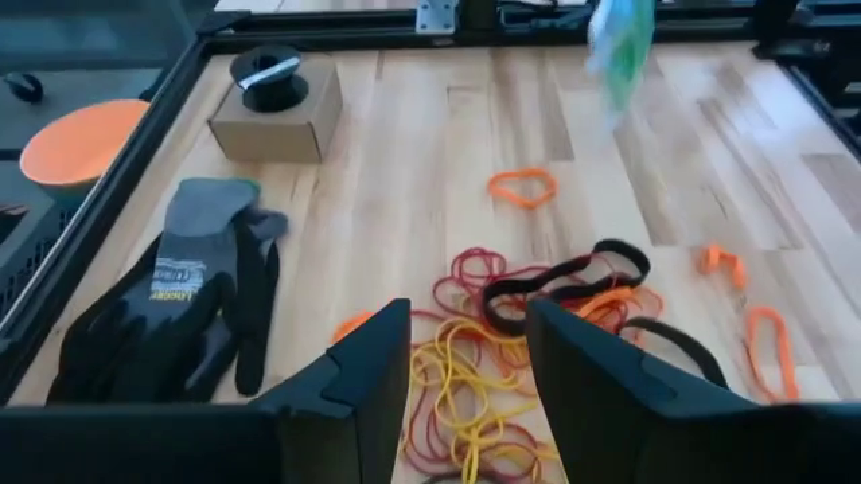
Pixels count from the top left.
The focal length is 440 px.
Query: Please report the offset of the tape roll from the fingertips as a signed x, y, z triple in cm along the camera axes x right, y down, z forward.
Result: [-16.4, -17.2, 29.0]
